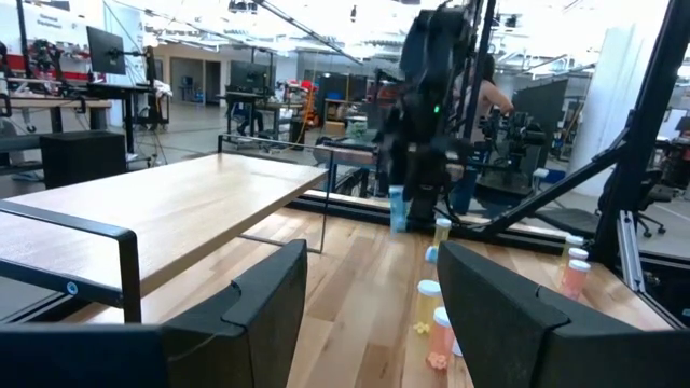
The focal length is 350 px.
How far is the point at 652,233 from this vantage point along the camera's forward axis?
307.3 cm

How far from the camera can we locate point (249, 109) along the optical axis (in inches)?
160.54

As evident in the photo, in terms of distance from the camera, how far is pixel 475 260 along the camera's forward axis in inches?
3.53

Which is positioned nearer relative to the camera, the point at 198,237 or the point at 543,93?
the point at 198,237

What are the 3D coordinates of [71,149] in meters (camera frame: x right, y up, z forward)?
(-2.156, 0.374, 2.701)

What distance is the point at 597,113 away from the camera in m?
3.89

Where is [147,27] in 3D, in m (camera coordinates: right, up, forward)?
(-2.383, 2.018, 4.112)

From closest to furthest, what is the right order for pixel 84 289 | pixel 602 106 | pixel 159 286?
pixel 84 289 → pixel 159 286 → pixel 602 106

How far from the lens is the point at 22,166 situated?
9.410 feet

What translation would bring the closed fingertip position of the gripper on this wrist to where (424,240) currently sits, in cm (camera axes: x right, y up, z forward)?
(14.5, -6.9, 59.8)

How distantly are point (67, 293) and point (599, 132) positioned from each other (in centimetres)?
479.2

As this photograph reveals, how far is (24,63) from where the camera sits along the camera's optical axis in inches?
108.71

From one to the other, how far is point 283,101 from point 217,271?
12.664ft

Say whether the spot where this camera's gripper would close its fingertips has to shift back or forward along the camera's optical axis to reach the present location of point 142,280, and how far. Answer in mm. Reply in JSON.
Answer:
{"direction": "forward", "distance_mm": 92}

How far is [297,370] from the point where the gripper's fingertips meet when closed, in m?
0.28

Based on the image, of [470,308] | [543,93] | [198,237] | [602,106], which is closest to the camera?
[470,308]

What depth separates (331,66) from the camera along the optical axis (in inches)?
165.97

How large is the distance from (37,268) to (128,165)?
4053 mm

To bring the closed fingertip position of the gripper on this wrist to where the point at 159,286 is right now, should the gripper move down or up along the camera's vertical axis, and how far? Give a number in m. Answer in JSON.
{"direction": "down", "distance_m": 0.035}

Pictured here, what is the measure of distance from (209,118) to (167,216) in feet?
14.12

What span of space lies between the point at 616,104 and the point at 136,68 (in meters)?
5.05

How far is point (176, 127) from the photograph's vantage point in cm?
405.4

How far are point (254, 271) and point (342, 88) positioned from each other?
4.23 m

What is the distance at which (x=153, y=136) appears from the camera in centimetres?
392.8

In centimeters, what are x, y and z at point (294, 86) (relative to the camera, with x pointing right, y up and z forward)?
(-60.8, 127.5, 403.0)

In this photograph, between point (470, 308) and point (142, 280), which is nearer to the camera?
point (470, 308)

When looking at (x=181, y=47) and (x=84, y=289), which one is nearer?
(x=84, y=289)
